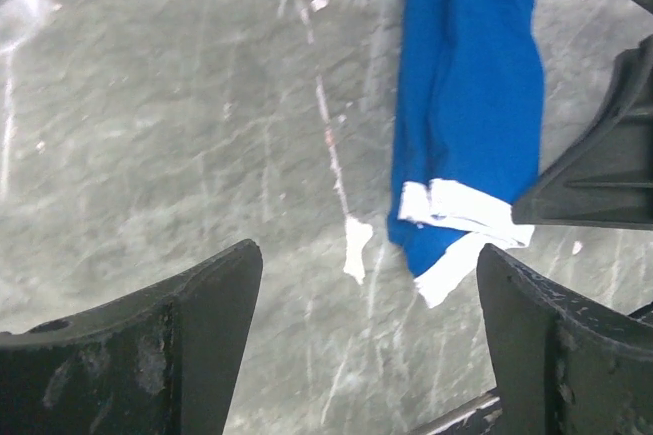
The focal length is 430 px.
Input: The blue cloth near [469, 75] closer than 28 centimetres to the fingertips?
A) No
B) Yes
Output: B
